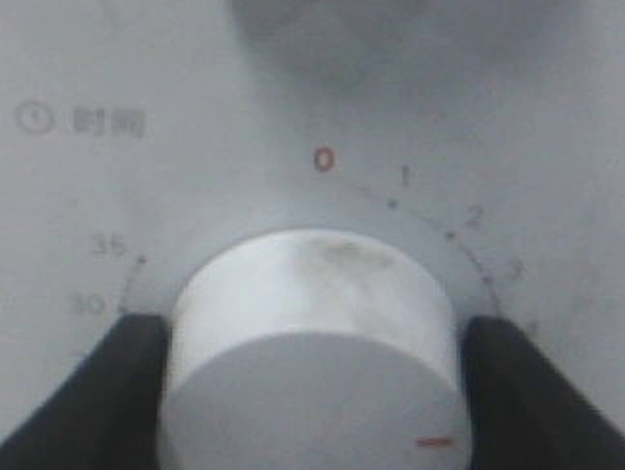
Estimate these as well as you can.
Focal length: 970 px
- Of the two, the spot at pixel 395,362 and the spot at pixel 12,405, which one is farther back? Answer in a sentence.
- Depth comparison of the spot at pixel 395,362 and the spot at pixel 12,405: the farther is the spot at pixel 12,405.
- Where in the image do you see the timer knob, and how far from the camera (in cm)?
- 306,414, 11 centimeters
